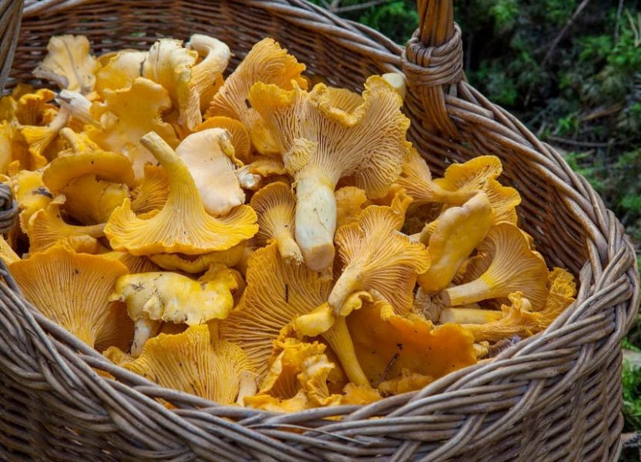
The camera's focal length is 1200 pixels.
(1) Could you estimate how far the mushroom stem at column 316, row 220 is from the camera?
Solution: 19.9 inches
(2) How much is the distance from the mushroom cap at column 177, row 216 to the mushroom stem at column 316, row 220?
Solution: 2.3 inches
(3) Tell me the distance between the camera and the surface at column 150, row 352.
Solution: 18.4 inches
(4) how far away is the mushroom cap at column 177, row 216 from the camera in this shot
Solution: 19.8 inches
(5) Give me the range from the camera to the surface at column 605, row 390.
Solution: 19.5 inches
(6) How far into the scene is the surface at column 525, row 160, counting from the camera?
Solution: 22.7 inches
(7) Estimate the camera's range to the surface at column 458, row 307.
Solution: 21.1 inches
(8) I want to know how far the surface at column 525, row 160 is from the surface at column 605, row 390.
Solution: 5.1 inches
